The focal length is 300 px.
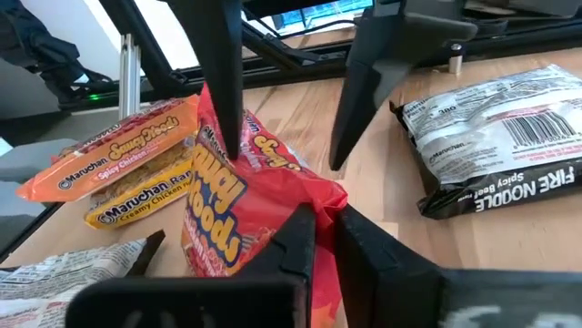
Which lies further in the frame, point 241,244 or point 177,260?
point 177,260

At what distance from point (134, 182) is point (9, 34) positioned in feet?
1.483

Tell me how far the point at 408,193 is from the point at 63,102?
2.183 ft

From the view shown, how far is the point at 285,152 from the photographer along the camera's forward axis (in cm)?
15.2

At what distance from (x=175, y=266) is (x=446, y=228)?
0.642 feet

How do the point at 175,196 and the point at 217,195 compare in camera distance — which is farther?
the point at 175,196

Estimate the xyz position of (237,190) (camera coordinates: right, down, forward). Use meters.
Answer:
(-0.029, 0.013, 0.145)

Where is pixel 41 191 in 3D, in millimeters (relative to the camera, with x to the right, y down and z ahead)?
(-187, 20, 213)

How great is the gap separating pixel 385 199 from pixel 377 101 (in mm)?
108

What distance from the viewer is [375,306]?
6.1cm

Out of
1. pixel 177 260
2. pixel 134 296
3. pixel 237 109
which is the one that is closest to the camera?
pixel 134 296

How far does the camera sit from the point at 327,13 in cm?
65.9

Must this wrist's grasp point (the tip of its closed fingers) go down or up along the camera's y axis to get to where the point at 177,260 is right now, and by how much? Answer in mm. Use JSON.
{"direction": "down", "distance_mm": 56}

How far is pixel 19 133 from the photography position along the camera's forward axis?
10.144 feet

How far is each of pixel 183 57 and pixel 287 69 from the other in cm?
19.7

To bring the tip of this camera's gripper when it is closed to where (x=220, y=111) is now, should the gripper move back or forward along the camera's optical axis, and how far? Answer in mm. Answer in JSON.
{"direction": "forward", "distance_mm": 20}

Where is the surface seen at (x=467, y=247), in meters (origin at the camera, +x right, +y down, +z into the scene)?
(0.102, 0.049, 0.174)

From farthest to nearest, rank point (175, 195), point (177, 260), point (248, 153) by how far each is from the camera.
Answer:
point (175, 195) > point (177, 260) > point (248, 153)

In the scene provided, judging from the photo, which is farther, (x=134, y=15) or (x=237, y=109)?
(x=134, y=15)

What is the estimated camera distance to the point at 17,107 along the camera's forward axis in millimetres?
3204

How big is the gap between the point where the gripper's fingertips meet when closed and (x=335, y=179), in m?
0.140

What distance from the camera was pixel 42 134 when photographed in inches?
114.46

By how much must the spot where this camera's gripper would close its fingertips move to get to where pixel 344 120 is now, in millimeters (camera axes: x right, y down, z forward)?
(11, -38, 26)

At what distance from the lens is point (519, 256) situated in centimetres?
16.2

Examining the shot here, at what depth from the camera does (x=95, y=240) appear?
0.272 m

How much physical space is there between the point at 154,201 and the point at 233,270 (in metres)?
0.163

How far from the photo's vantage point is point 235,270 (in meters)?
0.141
